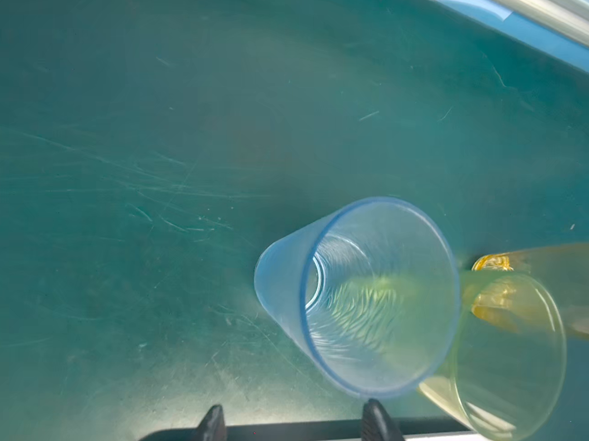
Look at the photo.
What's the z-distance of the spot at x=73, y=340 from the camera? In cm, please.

About 20.7 centimetres

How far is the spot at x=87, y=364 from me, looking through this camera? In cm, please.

About 20.8 centimetres

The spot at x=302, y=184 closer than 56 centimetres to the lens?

Yep

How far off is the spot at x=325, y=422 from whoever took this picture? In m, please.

About 0.259 metres

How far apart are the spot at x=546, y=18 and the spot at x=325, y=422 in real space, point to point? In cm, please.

About 40.8 centimetres

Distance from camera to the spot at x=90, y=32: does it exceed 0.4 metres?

Nope

